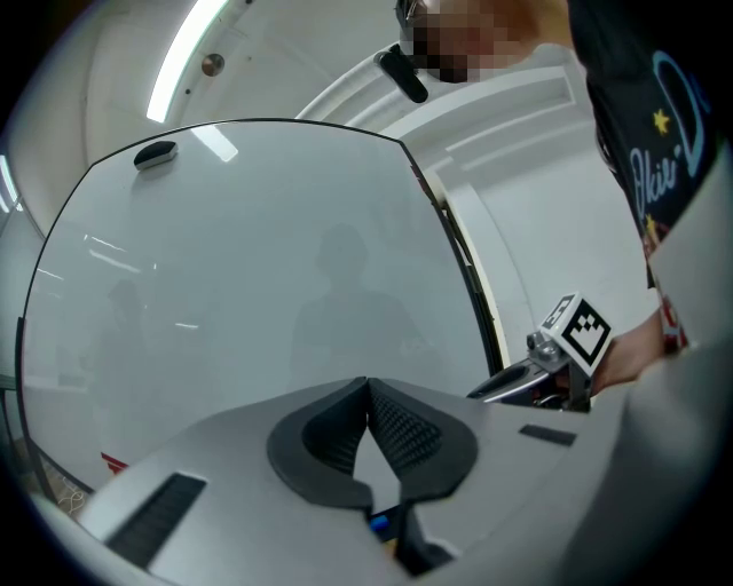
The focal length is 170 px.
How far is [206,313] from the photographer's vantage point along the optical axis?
17.2 centimetres

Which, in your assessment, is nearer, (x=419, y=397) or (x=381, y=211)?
(x=419, y=397)

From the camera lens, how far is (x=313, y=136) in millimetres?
349

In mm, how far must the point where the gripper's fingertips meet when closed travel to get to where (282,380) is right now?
138

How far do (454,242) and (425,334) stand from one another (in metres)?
0.240

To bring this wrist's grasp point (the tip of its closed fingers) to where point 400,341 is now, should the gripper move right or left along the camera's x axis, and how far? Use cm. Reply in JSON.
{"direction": "right", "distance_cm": 4.3}

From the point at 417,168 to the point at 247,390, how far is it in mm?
634

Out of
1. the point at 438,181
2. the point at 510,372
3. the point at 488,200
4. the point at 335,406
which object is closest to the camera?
the point at 335,406

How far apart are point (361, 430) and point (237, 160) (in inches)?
18.70

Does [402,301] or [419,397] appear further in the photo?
[402,301]

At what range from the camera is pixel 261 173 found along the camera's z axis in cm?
26.3

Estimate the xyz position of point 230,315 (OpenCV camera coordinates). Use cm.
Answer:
(-16.7, 2.8, 18.3)

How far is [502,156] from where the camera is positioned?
539 mm

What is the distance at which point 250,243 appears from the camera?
219 millimetres

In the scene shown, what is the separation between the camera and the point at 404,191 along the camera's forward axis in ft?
1.227

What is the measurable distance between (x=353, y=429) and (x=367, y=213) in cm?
32.0

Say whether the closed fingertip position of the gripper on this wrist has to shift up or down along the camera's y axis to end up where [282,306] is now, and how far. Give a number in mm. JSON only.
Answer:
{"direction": "up", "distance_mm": 36}

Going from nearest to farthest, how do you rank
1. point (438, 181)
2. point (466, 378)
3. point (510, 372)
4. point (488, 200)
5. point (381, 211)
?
1. point (510, 372)
2. point (466, 378)
3. point (381, 211)
4. point (488, 200)
5. point (438, 181)

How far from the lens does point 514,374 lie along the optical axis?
0.574 feet

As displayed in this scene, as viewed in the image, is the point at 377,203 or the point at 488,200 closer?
the point at 377,203

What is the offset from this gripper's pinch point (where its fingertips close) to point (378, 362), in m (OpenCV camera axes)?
(0.010, 0.041, 0.116)

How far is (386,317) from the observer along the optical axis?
25.2 centimetres

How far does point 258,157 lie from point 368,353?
437mm

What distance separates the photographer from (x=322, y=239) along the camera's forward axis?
0.849ft

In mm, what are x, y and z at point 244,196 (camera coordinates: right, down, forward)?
(-207, -166, 238)

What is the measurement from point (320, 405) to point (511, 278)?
671 millimetres

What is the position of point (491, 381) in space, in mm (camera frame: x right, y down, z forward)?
(175, 123, 193)
